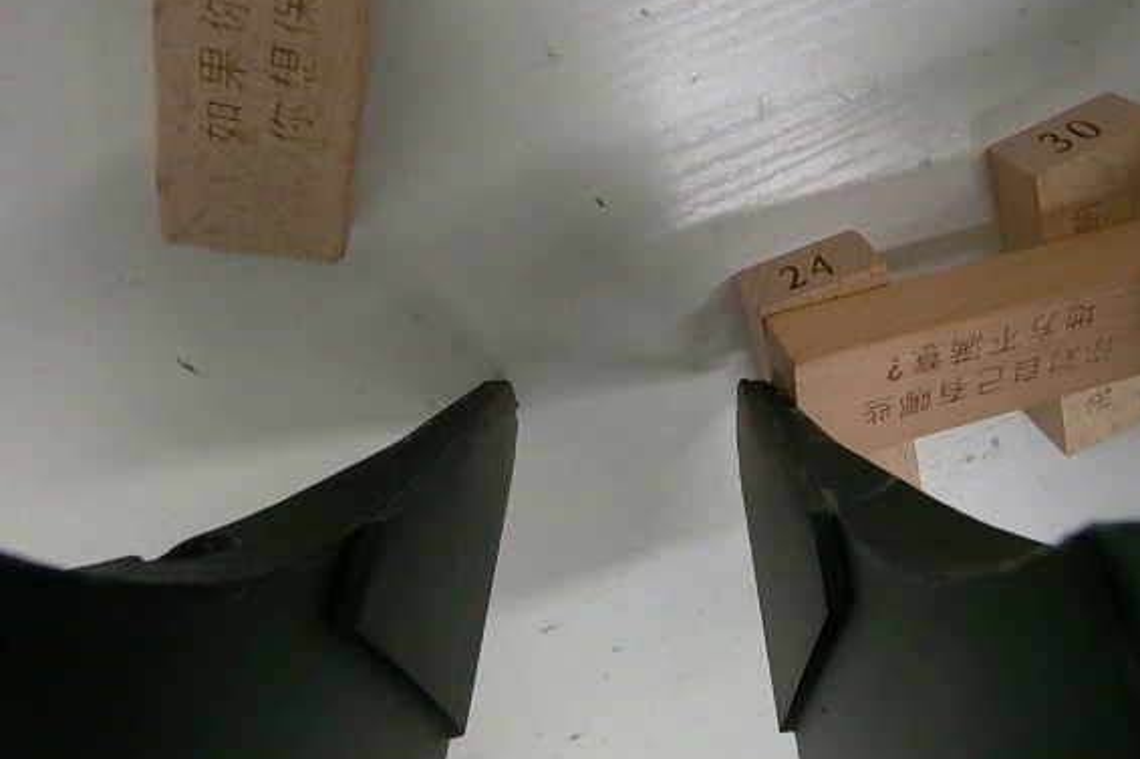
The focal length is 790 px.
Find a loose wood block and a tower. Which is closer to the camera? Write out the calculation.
Loose wood block: at (264, 39), depth ≈ 9.7 cm
Tower: at (987, 300), depth ≈ 12.7 cm
Depths: 9.7 < 12.7
Answer: loose wood block
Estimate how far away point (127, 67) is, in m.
0.108
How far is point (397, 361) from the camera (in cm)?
14.1
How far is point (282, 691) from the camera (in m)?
0.061
